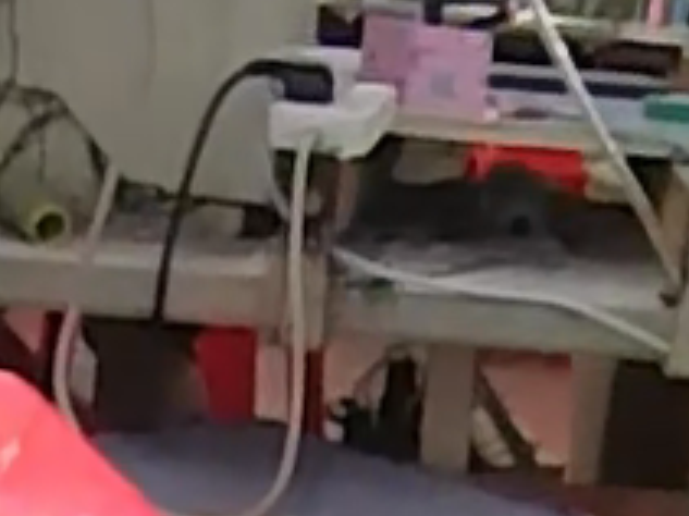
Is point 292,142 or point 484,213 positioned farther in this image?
point 484,213

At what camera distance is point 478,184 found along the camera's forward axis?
1.448 meters

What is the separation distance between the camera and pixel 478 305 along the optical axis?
1.247m

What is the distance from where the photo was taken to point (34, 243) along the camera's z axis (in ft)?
4.261

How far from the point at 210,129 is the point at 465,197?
260mm

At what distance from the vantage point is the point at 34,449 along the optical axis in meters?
1.109

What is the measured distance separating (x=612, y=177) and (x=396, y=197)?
18.0 cm

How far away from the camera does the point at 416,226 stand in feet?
4.924

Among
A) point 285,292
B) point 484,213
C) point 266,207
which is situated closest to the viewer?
point 285,292

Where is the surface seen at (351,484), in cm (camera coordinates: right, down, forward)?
(0.5, 15.6, 124.6)

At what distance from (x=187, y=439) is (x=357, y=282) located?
220mm

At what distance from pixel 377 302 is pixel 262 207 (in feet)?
0.419

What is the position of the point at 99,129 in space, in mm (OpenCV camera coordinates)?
(-175, -93, 1341)

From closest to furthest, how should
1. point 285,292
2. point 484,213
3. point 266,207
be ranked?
point 285,292 < point 266,207 < point 484,213

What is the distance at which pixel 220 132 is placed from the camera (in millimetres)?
1282

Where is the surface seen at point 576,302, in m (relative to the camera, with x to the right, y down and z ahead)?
(0.167, 0.032, 1.300)

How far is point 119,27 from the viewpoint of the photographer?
1.289m

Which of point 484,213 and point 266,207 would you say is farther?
point 484,213

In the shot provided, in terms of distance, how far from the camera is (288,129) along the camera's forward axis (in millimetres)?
1249

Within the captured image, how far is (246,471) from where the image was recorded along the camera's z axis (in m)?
1.368

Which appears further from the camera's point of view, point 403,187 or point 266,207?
point 403,187

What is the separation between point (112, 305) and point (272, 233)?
14.5 cm

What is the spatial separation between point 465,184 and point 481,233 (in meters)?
0.049
